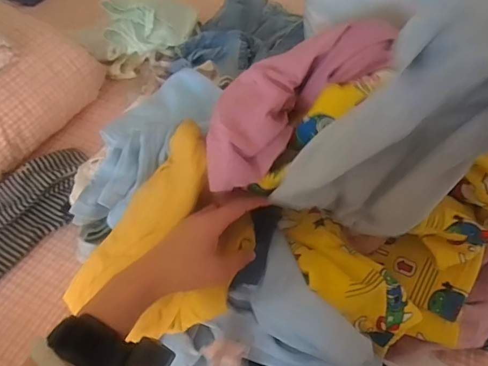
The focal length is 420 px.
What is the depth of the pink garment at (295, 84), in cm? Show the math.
Edges: (209, 189), (391, 25)
True span ≈ 25.4 cm
Apparent span = sqrt((391 - 209)^2 + (189 - 25)^2) = 245 px
Depth = focal length * true span / apparent span = 420 * 25.4 / 245 = 43.5 cm
